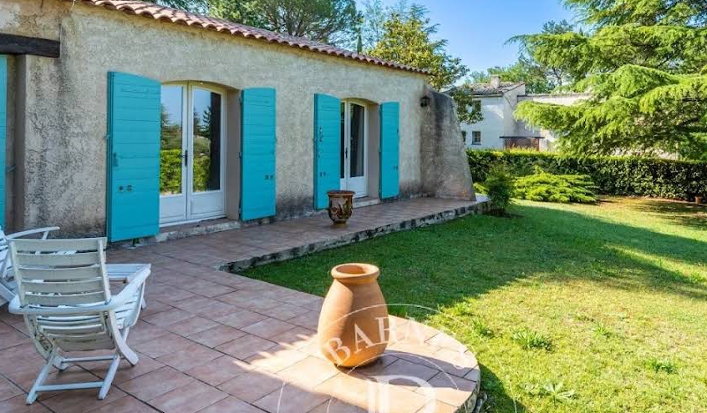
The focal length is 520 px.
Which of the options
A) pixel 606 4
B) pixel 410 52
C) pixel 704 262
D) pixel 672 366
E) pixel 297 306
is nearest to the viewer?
pixel 672 366

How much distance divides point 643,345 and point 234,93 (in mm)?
6949

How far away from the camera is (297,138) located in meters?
9.67

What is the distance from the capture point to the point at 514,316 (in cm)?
517

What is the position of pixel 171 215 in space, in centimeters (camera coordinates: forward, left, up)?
(827, 277, -12)

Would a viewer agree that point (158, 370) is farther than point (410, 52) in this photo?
No

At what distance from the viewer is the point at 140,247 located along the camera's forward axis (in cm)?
746

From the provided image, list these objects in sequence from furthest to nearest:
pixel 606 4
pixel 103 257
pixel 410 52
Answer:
pixel 410 52 → pixel 606 4 → pixel 103 257

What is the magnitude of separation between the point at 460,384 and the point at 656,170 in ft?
53.7

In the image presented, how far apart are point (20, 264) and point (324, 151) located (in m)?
7.27

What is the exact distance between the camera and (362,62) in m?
10.8

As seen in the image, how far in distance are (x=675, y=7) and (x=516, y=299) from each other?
11.9 metres

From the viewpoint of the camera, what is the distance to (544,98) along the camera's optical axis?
2994cm

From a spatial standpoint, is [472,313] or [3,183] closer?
[472,313]

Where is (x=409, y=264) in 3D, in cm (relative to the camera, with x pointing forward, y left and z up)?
(712, -80, -80)

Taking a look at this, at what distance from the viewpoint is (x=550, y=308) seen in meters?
5.48

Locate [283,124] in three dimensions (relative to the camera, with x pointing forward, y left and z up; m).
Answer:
(9.40, 1.22, 1.50)

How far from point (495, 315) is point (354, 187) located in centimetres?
679

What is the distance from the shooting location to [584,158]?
17.4 metres

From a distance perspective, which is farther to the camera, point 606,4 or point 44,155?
point 606,4

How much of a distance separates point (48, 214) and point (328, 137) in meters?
5.04

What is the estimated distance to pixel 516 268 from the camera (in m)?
7.21

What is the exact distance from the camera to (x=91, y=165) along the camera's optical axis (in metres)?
6.97
